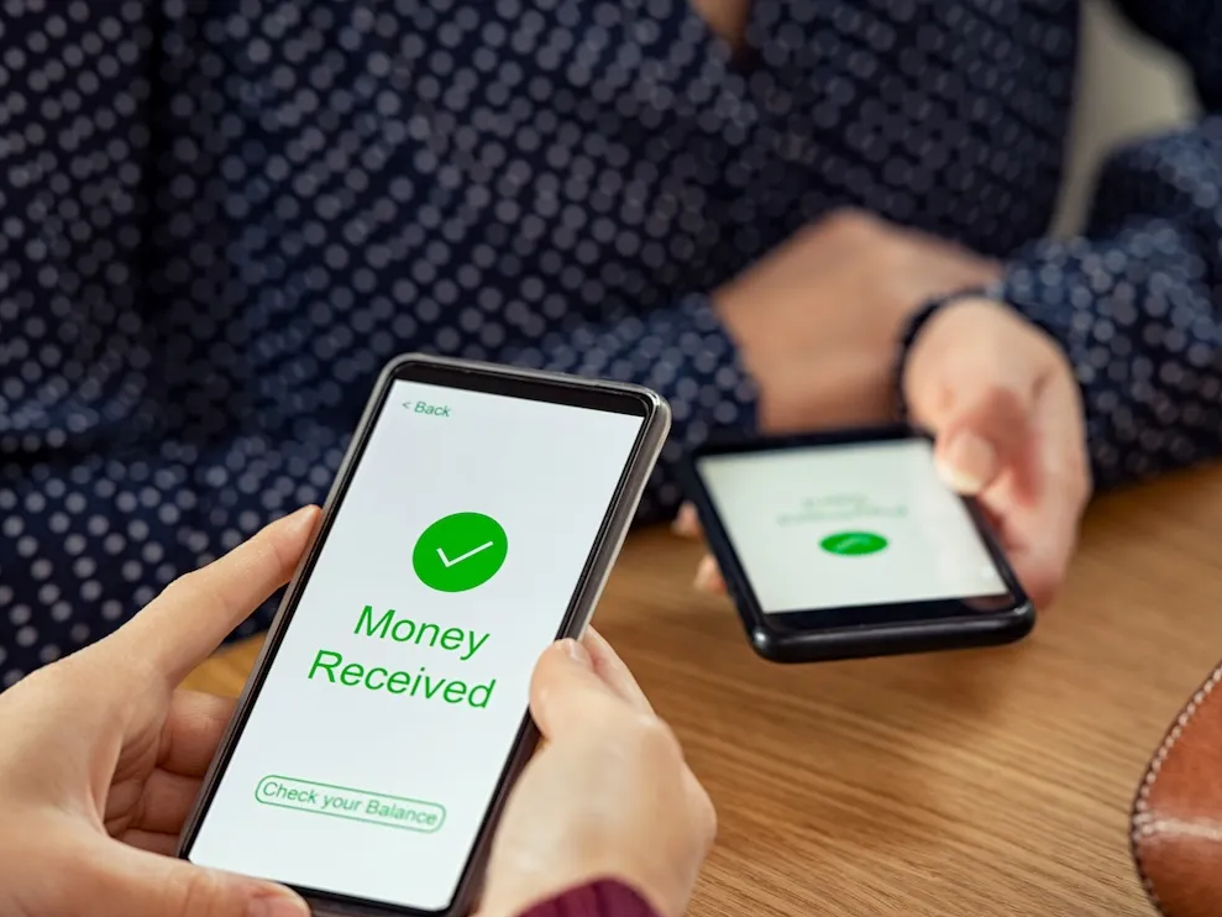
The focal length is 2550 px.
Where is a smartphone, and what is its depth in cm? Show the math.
Position in the image: (423, 638)
Endpoints: (304, 892), (552, 378)
Apparent size = √((552 - 304)² + (892 - 378)²) = 571 px
Real size ≈ 14.2 cm
Distance from the camera = focal length · real size / apparent size = 2550 · 14.2 / 571 = 63.4 cm
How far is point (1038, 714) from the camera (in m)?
0.703
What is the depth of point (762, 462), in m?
0.774
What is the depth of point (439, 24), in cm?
84.5
